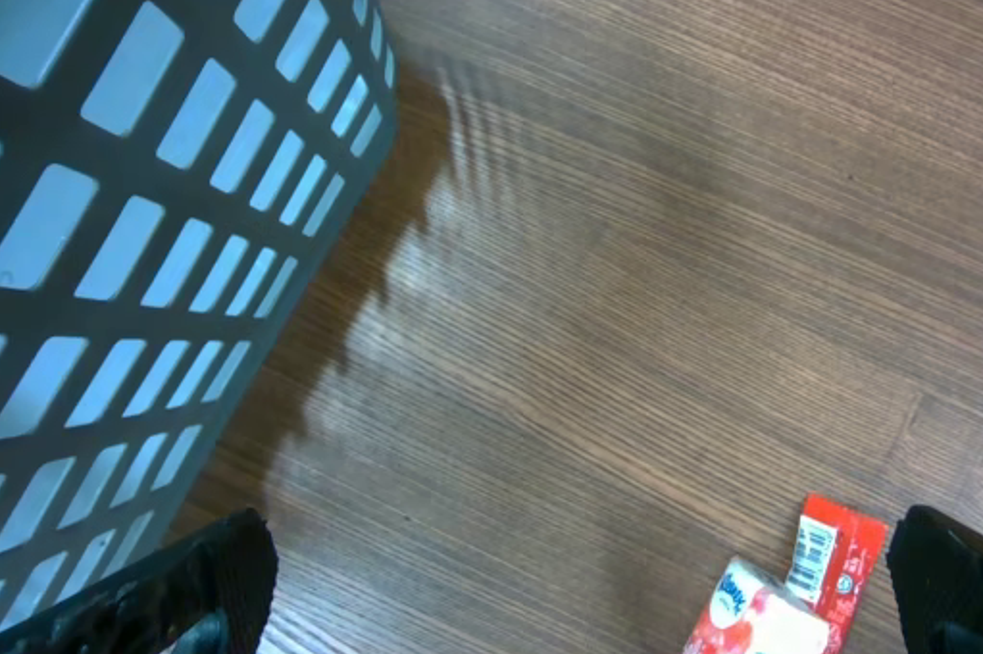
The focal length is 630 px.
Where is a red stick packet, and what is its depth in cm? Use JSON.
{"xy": [839, 549], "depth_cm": 26.9}
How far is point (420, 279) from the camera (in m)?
0.290
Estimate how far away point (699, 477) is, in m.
0.279
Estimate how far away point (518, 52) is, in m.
0.301
